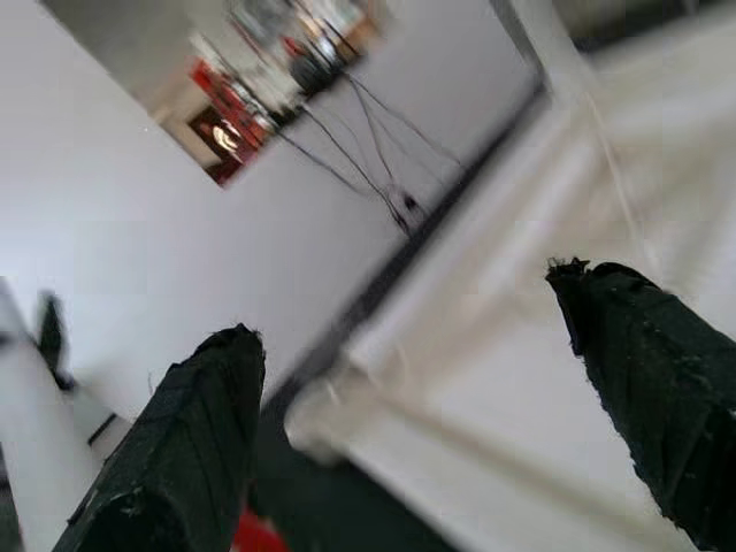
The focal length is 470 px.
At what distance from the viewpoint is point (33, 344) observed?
33.1 cm

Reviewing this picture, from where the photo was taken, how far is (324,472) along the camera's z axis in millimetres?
352

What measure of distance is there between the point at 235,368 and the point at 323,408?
29.7cm

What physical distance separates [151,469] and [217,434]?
0.016 m

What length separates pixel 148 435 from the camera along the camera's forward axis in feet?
0.217

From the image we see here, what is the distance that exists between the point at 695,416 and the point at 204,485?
0.071 meters

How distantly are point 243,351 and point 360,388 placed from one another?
28.4 centimetres

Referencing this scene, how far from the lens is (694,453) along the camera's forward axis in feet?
0.211

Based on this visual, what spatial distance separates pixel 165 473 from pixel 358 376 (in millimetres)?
316

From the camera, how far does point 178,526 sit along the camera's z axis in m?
0.064

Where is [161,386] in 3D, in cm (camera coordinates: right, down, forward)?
(-3.4, 1.9, 7.6)

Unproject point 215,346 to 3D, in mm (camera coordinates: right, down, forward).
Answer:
(-30, 15, 89)

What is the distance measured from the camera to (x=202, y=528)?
69 mm

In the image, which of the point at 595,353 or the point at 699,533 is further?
the point at 595,353

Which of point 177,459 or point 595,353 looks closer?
point 177,459

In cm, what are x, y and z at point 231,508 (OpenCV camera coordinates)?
(-2.3, 4.0, 7.7)

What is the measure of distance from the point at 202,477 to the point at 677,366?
71 mm

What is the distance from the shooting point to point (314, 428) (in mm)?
368

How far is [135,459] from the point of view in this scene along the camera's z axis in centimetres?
6.2

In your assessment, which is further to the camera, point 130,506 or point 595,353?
point 595,353

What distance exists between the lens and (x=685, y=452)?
2.60 inches
